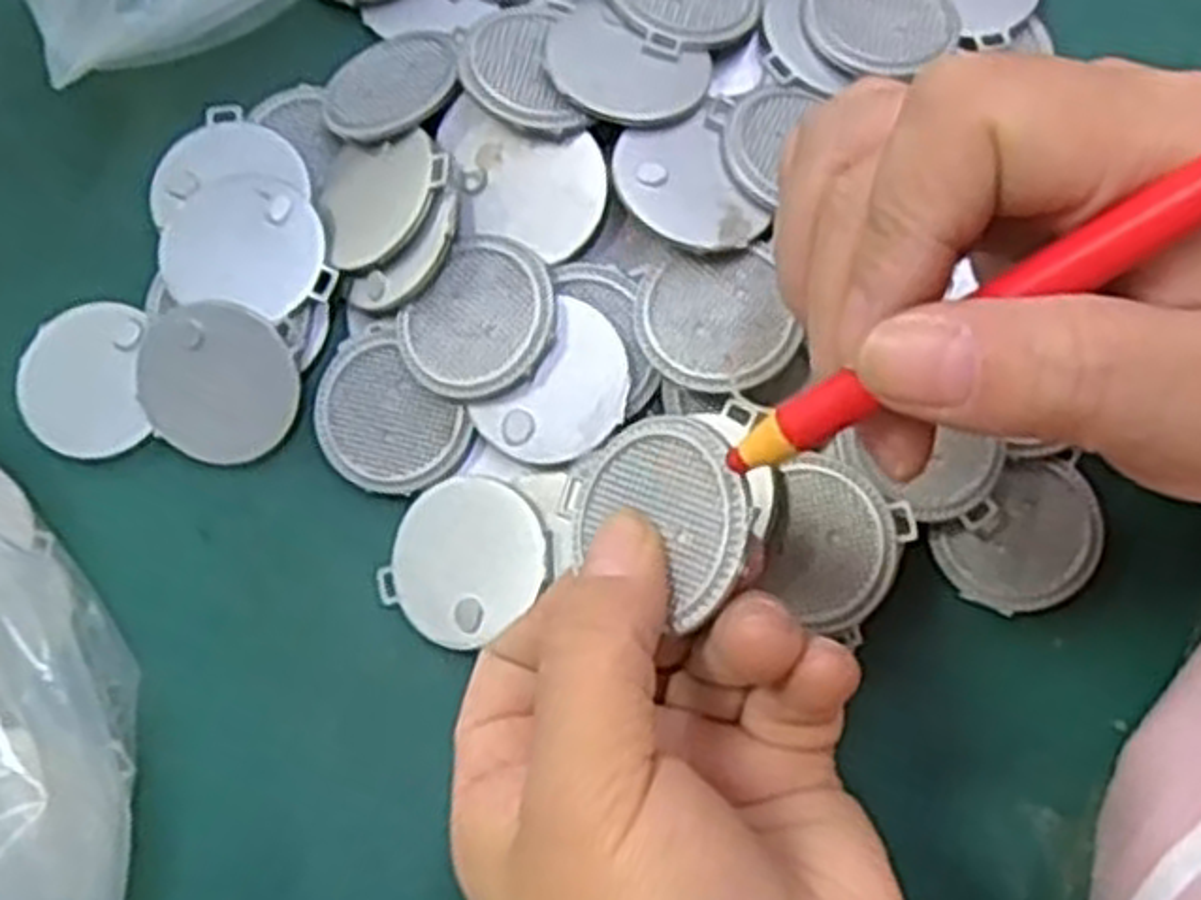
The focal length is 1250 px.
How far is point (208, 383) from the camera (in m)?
0.312
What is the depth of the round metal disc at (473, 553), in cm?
30.3
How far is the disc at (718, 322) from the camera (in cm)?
29.6
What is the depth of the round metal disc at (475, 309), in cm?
30.2
